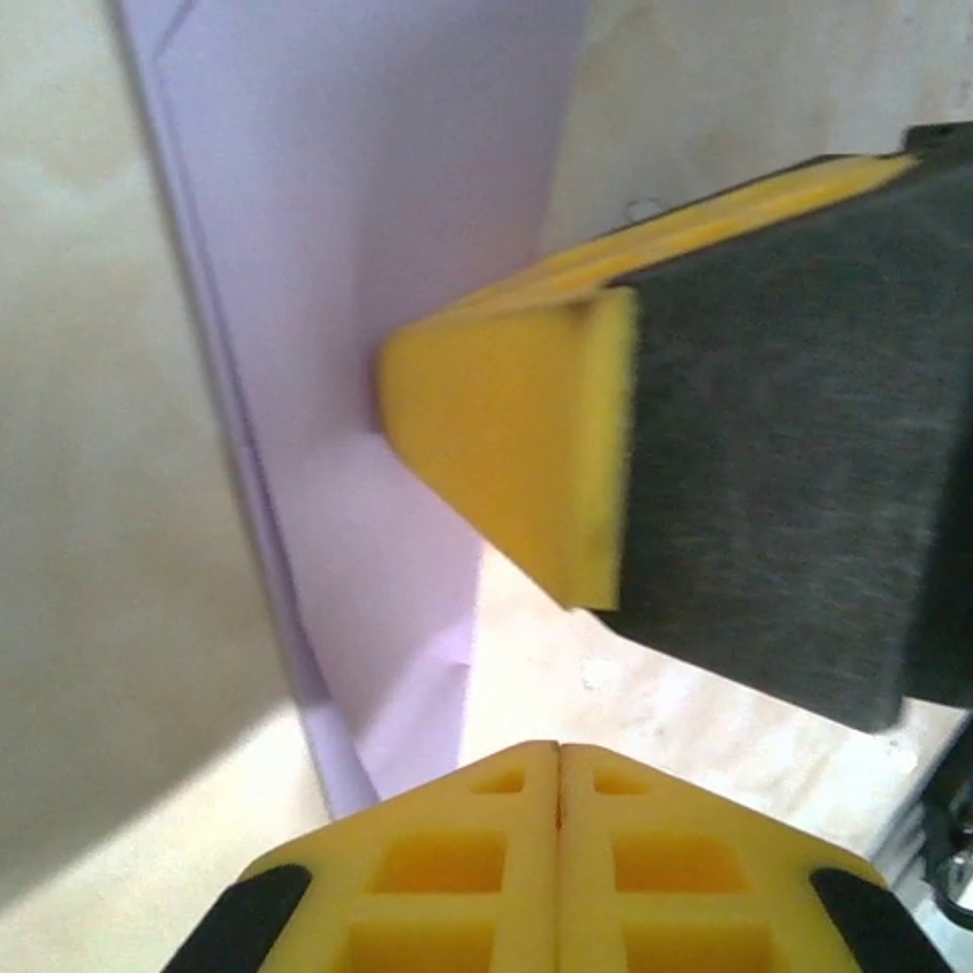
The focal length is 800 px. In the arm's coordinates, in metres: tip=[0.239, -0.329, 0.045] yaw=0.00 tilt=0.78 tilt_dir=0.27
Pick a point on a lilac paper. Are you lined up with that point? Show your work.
Lilac paper: pixel (355, 146)
Where the gripper would land if it went straight down: (409, 688)
Offset right in the image ≈ -0.004 m
Offset up in the image ≈ 0.072 m
Image right, in the arm's axes = (cos(yaw), sin(yaw)) = (cos(0.00), sin(0.00)) = (1.000, 0.000)
Image up, in the arm's axes = (-sin(yaw), cos(yaw)) = (0.000, 1.000)
Move = offset right × image right + offset up × image up = -0.004 × (1.000, 0.000) + 0.072 × (0.000, 1.000) = (-0.004, 0.072) m
Goal = tip + move = (0.239, -0.329) + (-0.004, 0.072) = (0.235, -0.257) m
Distance to move = √((-0.004)² + 0.072²) = 0.072 m
Lined up (within 0.02 m)? 0.072 ≥ 0.02, so no
